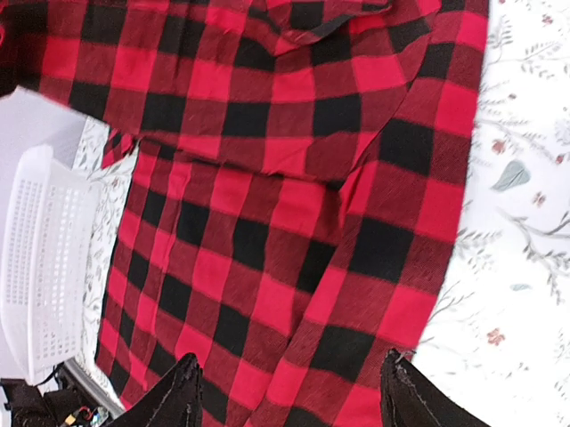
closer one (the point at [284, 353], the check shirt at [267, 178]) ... The point at [284, 353]
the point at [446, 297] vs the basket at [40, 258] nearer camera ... The point at [446, 297]
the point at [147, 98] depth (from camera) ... 0.234 m
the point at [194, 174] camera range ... 0.306 m
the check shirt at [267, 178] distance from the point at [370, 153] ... 0.096 m
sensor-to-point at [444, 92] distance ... 0.187 m
